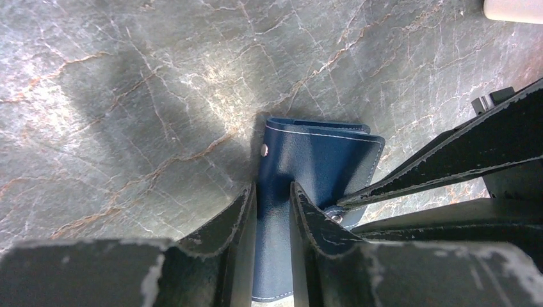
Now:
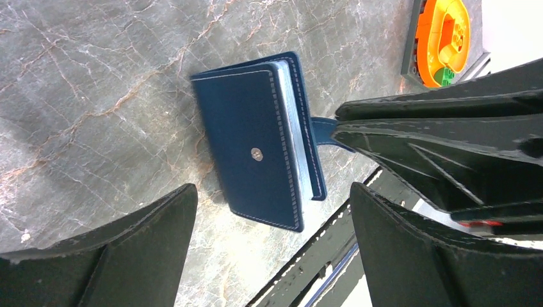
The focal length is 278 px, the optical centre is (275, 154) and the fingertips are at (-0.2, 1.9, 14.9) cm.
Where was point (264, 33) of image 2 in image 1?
[395, 68]
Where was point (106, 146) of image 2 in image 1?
[187, 195]
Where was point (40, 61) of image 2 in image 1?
[135, 93]
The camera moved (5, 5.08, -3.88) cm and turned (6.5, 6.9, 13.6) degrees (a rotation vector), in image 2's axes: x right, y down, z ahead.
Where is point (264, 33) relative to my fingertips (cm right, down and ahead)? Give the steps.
Match in image 1: (395, 68)
Lens distortion: small
Corrected for the turn = (395, 68) rotated by (-6.5, -6.9, -13.6) degrees = (336, 84)
Shift in x = 336 - 264 = 72 px
Pixels from centre = 336 - 275 = 61 px
Depth = (focal length · move right - pixels from centre · move ahead) / shift = (278 · 5 - 61 · (-3.88)) / 72 = (1390 - (-236.68)) / 72 = 1626.68 / 72 = 22.6 cm
Right of the camera = (x - centre x) · depth / focal length = (264 - 275) · 22.6 / 278 = -0.9 cm
Down from the camera = (y - centre y) · depth / focal length = (33 - 154) · 22.6 / 278 = -9.8 cm
Offset = (right, down, depth) - fingertips = (-0.9, -9.8, 22.6) - (-0.2, 1.9, 14.9) = (-0.7, -11.7, 7.7) cm
Between the fingers? no
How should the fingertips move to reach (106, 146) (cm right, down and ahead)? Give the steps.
Match in image 1: (187, 195)
Lens distortion: small
Corrected for the turn = (187, 195) rotated by (-6.5, -6.9, -13.6) degrees = (163, 256)
Shift in y = 256 - 146 = 110 px
Pixels from centre = 256 - 154 = 102 px
Depth = (focal length · move down - pixels from centre · move ahead) / shift = (278 · 5.08 - 102 · (-3.88)) / 110 = (1412.24 - (-395.76)) / 110 = 1808 / 110 = 16.4 cm
Right of the camera ≈ -10.1 cm
Down from the camera ≈ -0.5 cm
Offset = (right, down, depth) - fingertips = (-10.1, -0.5, 16.4) - (-0.2, 1.9, 14.9) = (-9.9, -2.4, 1.5) cm
Between the fingers? no
